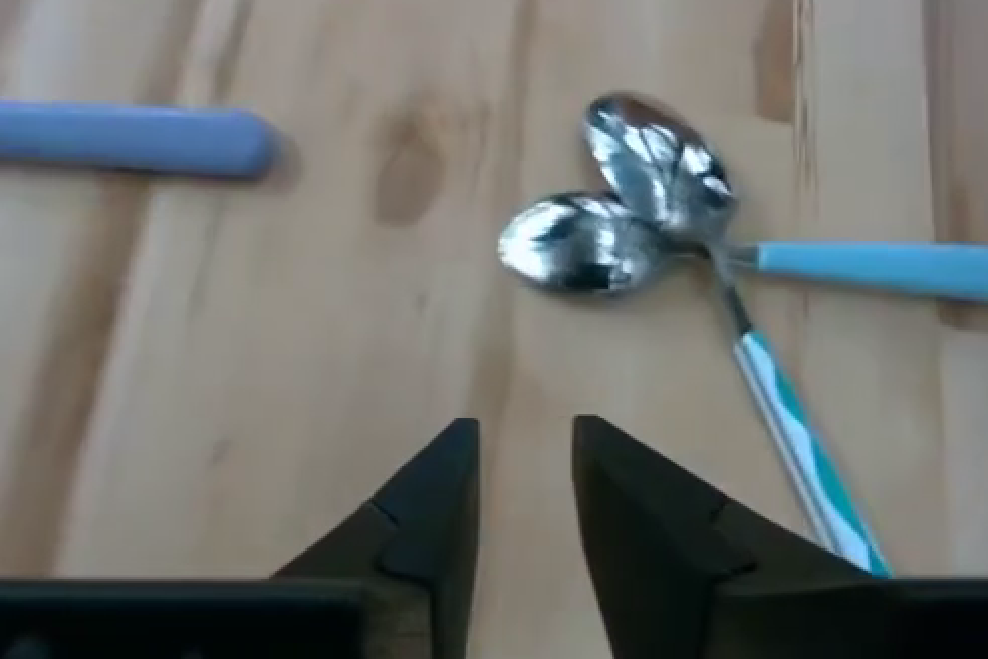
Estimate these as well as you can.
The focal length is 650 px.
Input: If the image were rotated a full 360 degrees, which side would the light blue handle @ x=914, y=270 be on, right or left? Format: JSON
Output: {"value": "right"}
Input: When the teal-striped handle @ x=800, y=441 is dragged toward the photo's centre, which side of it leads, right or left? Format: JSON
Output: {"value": "left"}
